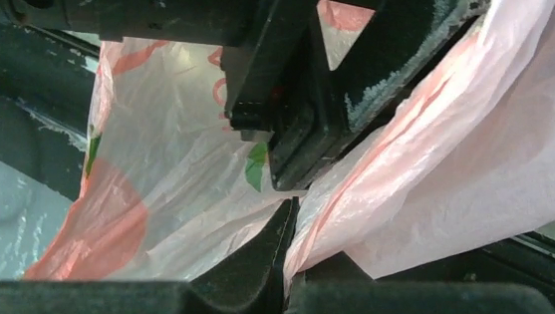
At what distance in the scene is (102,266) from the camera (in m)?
0.207

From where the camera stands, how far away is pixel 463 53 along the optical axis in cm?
8.4

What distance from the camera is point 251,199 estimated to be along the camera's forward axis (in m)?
0.247

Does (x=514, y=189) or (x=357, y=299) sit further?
(x=514, y=189)

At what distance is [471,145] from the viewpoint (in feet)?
0.708

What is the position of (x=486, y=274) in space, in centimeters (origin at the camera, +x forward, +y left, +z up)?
(23.6, -11.9, -6.7)

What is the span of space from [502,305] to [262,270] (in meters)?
0.059

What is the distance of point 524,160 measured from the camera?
21.4cm

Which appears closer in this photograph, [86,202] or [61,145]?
[86,202]

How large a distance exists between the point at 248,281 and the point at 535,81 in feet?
0.677

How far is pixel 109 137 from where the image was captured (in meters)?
0.212

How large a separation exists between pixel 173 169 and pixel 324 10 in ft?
0.429

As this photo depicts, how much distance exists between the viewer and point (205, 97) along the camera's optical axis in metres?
0.241

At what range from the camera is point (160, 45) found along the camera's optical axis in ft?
0.743

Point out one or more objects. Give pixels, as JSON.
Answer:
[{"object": "bag", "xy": [443, 148]}]

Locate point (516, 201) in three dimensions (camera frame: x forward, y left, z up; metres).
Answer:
(0.217, -0.126, -0.024)

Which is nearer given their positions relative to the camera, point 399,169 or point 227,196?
point 399,169

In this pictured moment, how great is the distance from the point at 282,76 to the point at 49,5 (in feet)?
0.221
